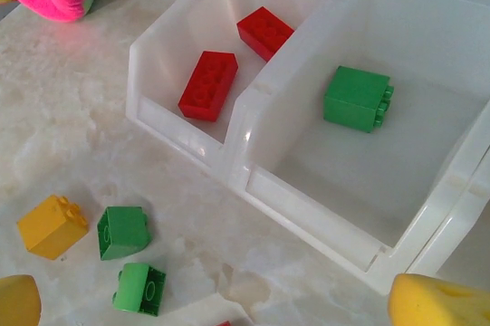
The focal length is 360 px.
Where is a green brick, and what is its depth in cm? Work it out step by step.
Position in the image: (356, 100)
Opposite edges: (327, 90), (389, 107)
Span in pixels = sqrt((389 - 327)^2 + (107 - 90)^2) = 64 px
Physical span: about 4.6 cm
Depth = focal length * physical span / span in pixels = 360 * 4.6 / 64 = 25.9 cm
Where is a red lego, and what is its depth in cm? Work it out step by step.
Position in the image: (206, 93)
Opposite edges: (190, 77), (227, 93)
Span in pixels = sqrt((227 - 190)^2 + (93 - 77)^2) = 40 px
Physical span: about 3.8 cm
Depth = focal length * physical span / span in pixels = 360 * 3.8 / 40 = 34.2 cm
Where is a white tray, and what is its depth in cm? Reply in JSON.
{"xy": [367, 197], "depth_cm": 25.5}
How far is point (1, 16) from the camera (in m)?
0.530
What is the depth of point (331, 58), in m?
0.256
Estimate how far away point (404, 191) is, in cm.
24.9
